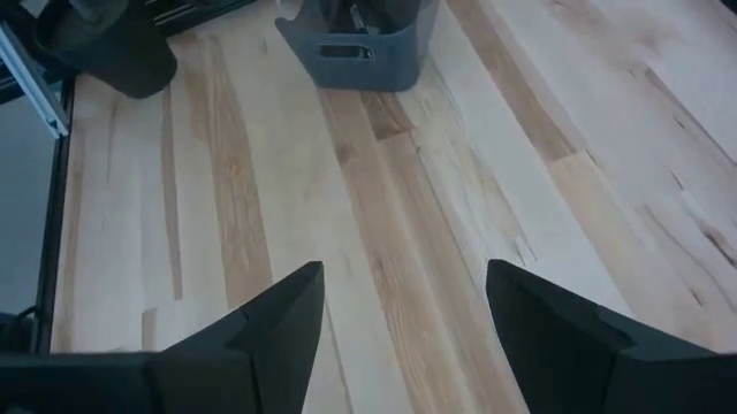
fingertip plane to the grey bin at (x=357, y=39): 10.9 inches.
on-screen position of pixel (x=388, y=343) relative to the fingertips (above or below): Below.
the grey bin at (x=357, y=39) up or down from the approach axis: Up.
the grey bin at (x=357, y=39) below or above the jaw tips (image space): Above.
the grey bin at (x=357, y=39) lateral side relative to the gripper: Left.
